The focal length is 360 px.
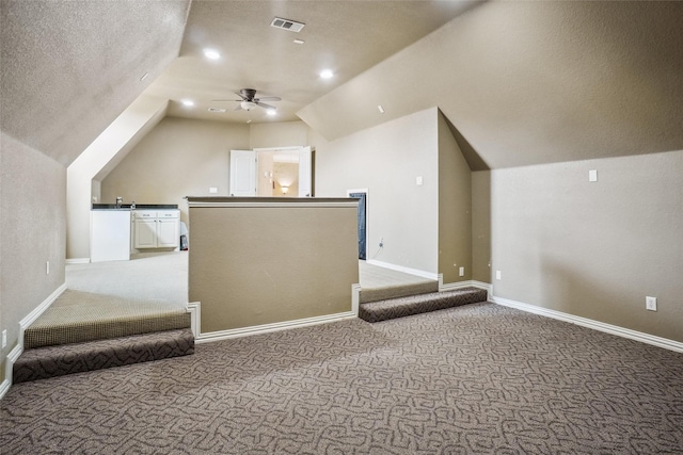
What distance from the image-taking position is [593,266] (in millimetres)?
3725

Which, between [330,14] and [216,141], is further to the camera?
[216,141]

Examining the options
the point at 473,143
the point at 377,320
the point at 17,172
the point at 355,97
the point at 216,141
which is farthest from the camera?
the point at 216,141

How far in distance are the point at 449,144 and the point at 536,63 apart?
61.4 inches

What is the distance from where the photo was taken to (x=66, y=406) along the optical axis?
2.19 meters

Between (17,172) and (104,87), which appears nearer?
(17,172)

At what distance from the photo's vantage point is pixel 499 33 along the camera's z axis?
3.34 m

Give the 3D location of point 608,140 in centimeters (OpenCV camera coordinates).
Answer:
(260, -85, 346)

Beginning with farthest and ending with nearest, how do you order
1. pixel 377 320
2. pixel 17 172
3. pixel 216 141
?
pixel 216 141, pixel 377 320, pixel 17 172

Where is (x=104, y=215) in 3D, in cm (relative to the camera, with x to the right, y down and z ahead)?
(-401, -20, 600)

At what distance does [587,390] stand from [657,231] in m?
1.82

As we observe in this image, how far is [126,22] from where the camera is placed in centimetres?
254

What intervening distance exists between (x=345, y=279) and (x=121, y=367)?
7.21 ft

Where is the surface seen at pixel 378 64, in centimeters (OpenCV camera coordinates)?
(49, -216, 469)

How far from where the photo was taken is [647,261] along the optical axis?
3.33 meters

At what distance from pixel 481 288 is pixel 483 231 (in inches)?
30.9

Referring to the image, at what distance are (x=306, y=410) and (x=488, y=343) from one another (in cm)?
192

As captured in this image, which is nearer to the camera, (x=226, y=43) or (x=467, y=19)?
(x=467, y=19)

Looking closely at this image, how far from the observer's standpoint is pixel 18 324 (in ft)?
8.50

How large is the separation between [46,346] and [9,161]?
1.40 m

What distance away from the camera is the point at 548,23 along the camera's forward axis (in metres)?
3.02

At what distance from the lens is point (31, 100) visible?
227 cm

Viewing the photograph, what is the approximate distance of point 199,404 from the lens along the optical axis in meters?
2.25
